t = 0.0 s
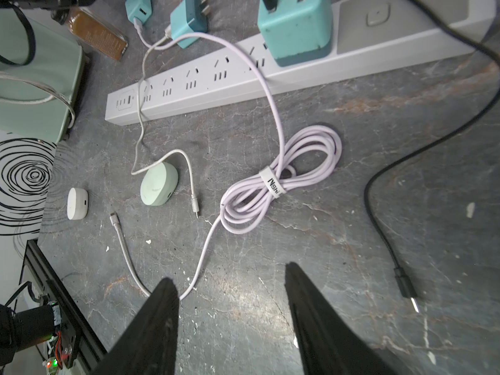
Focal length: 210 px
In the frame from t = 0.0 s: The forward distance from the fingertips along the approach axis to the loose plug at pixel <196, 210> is 160 mm.
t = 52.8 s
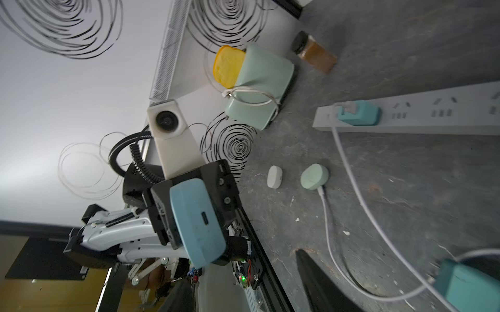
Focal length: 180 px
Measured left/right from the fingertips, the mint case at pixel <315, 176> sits 142 mm to the right.
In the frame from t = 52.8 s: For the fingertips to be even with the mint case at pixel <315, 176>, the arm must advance 249 mm.
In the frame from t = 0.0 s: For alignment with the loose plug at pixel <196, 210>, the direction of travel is left.
